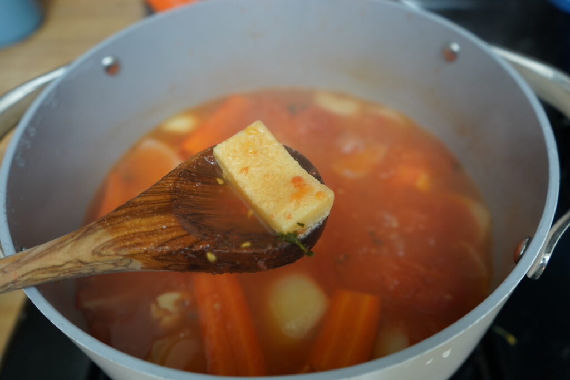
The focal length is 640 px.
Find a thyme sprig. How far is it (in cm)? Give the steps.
Location: (294, 241)
Edges: (278, 232), (314, 254)
Span in the image = sqrt((314 - 278)**2 + (254 - 232)**2) = 42 px
Physical span ~ 1.6 cm
Depth = focal length * physical span / span in the image = 640 * 1.6 / 42 = 24.4 cm
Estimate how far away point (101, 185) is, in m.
0.358
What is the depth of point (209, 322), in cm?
28.8
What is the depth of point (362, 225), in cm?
32.4
